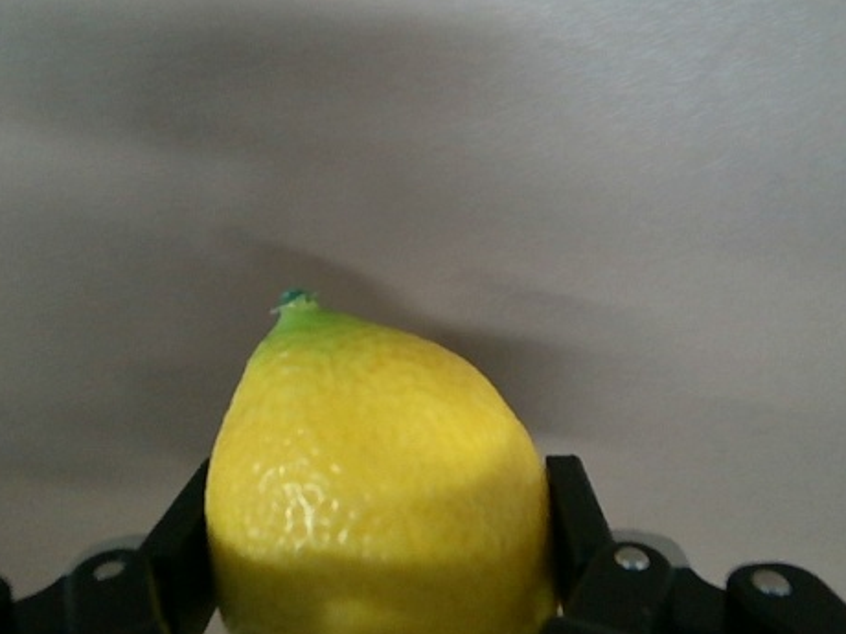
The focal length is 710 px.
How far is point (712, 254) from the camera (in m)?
0.184
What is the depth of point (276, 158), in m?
0.177
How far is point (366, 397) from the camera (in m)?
0.124
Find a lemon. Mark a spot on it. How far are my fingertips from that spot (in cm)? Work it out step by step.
Where the fingertips would meet: at (393, 480), depth: about 16.4 cm
Lemon: at (381, 520), depth: about 11.3 cm
Forward = object depth - fingertip depth = 11.3 - 16.4 = -5.1 cm
Right of the fingertips: about 0.1 cm
Down from the fingertips: about -1.2 cm
Distance = sqrt(forward^2 + right^2 + down^2) = sqrt((-5.1)^2 + 0.1^2 + (-1.2)^2) = 5.2 cm
